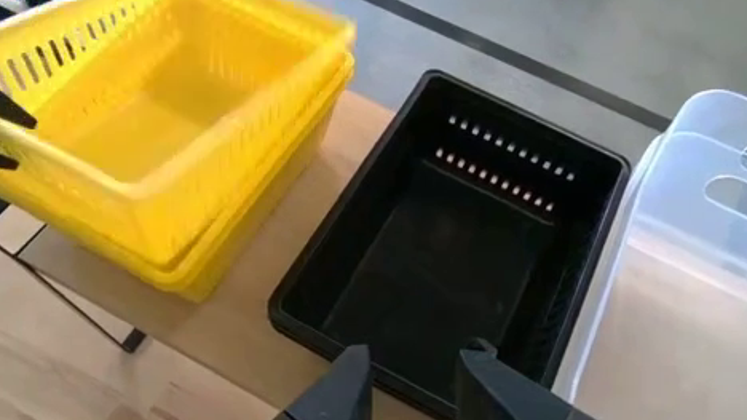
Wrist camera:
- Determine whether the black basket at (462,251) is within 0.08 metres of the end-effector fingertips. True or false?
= false
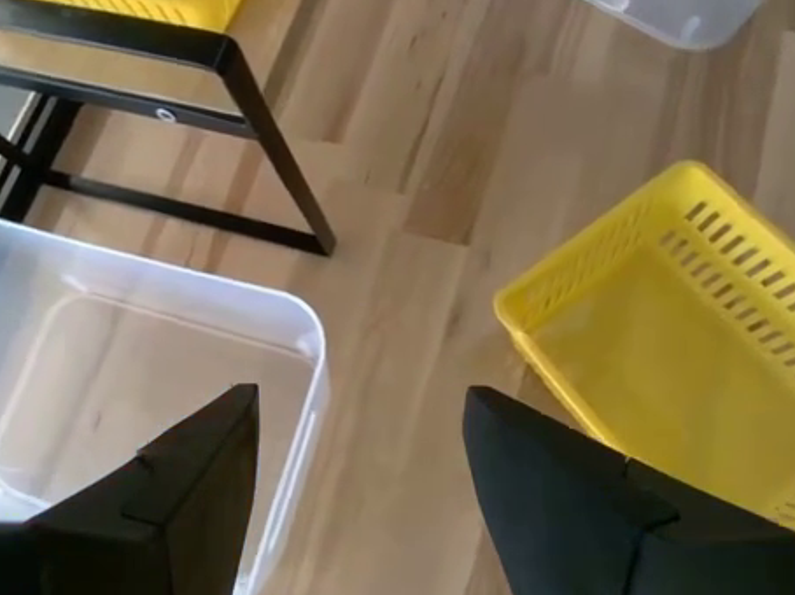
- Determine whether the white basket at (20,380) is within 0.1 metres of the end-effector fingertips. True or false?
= false
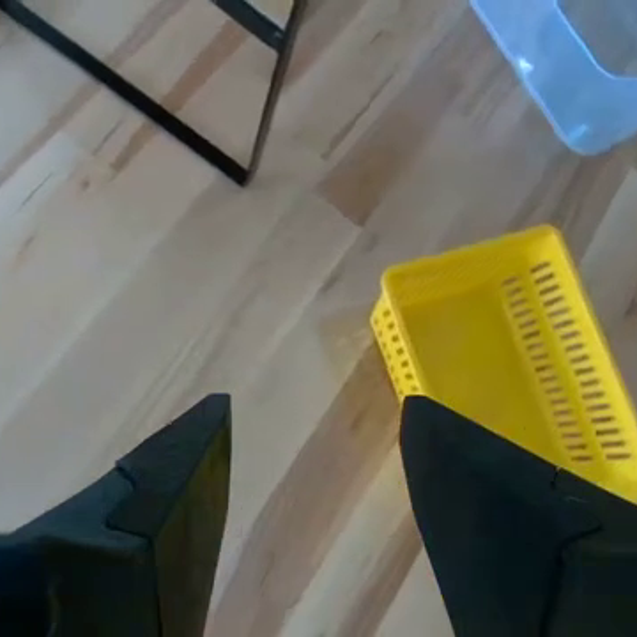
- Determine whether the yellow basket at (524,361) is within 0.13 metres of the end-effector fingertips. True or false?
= false
